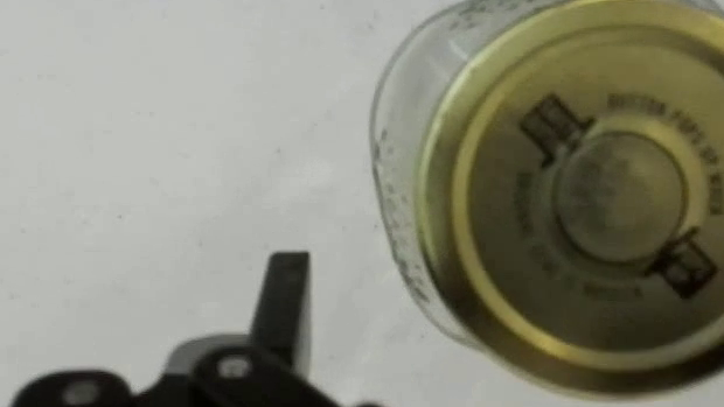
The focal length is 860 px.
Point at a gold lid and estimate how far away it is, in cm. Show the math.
Location: (622, 202)
Opposite edges: (554, 8), (688, 381)
Size in the image = sqrt((688 - 554)**2 + (381 - 8)**2) = 396 px
Physical size ~ 5.8 cm
Distance from the camera = focal length * physical size / size in the image = 860 * 5.8 / 396 = 12.6 cm
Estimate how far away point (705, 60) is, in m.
0.118
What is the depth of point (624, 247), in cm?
12.4
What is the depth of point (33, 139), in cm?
32.5
